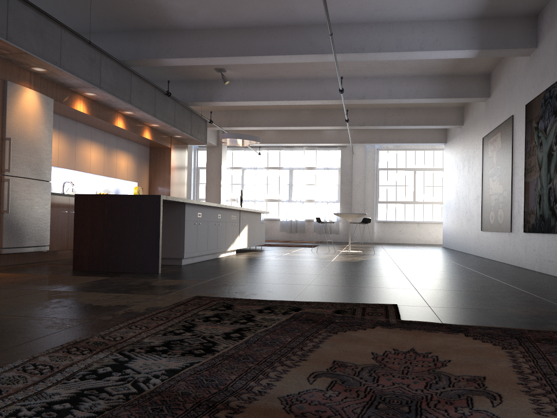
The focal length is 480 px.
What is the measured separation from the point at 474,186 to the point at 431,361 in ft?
33.9

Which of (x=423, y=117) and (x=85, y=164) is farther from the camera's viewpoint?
(x=423, y=117)

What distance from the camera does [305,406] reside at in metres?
1.57

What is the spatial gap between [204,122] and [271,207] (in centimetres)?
762

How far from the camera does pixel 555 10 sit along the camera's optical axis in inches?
269

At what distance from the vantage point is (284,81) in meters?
11.0

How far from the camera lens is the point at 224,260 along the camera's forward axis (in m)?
8.09

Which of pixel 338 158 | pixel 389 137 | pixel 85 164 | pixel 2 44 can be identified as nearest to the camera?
pixel 2 44

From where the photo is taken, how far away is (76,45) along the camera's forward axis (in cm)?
702

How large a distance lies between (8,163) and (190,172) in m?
13.7

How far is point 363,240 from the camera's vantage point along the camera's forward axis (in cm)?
1901

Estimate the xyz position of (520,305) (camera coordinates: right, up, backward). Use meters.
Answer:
(1.83, -0.71, -3.98)

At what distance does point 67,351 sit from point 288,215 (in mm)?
17230

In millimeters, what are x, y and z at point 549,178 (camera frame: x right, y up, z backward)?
(3583, 590, -6886)

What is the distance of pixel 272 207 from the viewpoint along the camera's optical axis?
19792 mm

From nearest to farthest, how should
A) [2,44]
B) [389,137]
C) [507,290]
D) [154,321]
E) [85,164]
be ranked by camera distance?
[154,321] < [507,290] < [2,44] < [85,164] < [389,137]

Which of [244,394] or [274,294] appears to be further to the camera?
[274,294]

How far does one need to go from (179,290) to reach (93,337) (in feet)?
6.53

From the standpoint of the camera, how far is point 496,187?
381 inches

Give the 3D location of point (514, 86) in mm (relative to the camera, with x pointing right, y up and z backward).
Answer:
(3872, 2387, -8668)

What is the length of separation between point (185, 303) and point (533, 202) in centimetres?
604

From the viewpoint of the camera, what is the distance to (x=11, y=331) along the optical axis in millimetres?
2684

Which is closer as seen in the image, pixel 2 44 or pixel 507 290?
pixel 507 290
